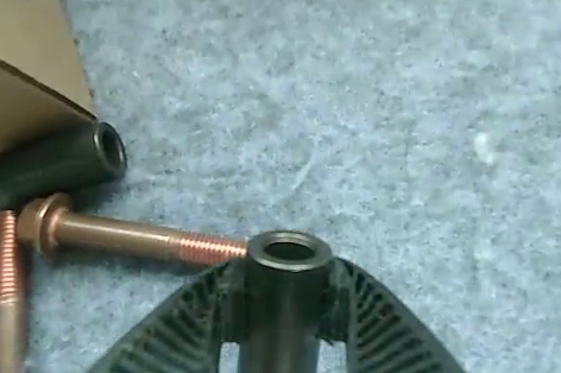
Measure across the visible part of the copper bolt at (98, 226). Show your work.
Real size ~ 6.5 cm
Edge pixels: (17, 220), (240, 239)
Apparent size = sqrt((240 - 17)**2 + (239 - 220)**2) = 224 px
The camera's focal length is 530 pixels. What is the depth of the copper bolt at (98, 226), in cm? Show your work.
Distance = focal length * real size / apparent size = 530 * 6.5 / 224 = 15.4 cm
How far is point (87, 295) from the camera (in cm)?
16.6
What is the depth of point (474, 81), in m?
0.163
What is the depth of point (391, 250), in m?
0.156
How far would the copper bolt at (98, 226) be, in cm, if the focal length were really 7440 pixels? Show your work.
Distance = focal length * real size / apparent size = 7440 * 6.5 / 224 = 215.9 cm
